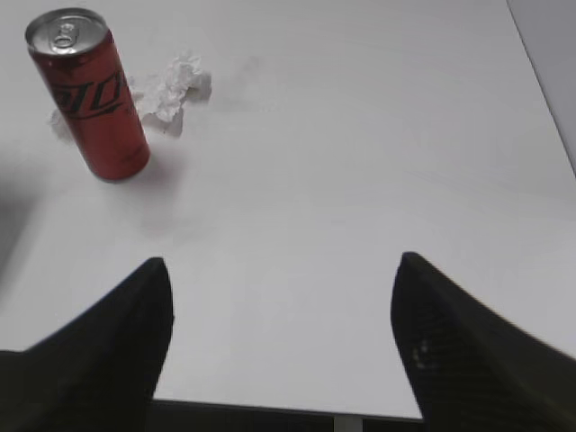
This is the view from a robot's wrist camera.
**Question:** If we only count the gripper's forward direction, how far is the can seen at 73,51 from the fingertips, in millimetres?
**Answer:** 212 mm

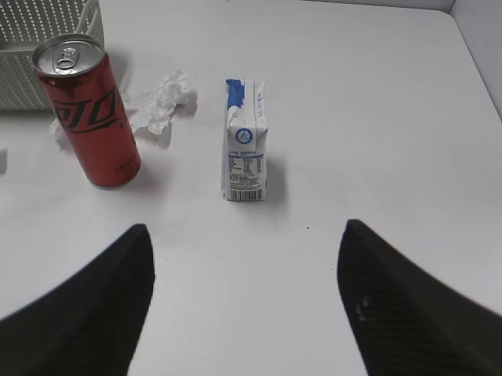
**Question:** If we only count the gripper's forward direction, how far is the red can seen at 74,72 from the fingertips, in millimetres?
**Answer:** 194 mm

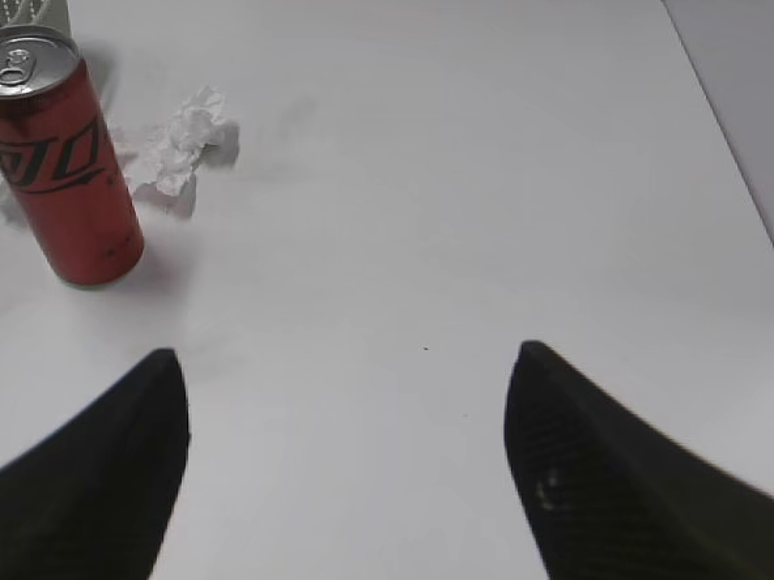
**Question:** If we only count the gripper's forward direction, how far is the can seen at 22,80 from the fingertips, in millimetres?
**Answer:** 195 mm

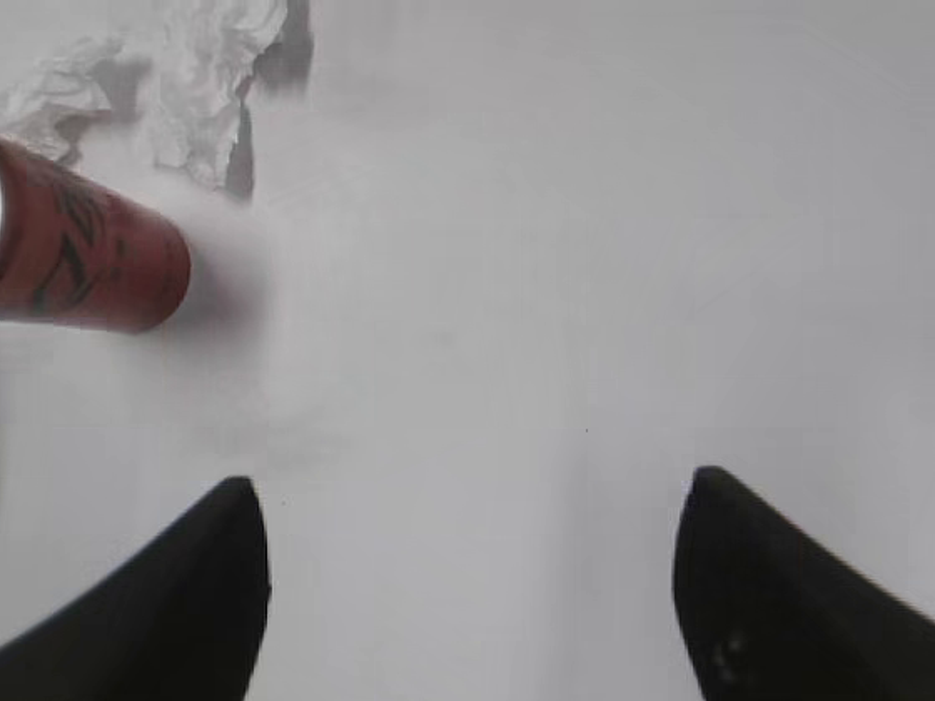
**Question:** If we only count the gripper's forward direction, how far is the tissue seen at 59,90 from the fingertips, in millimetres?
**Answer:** 260 mm

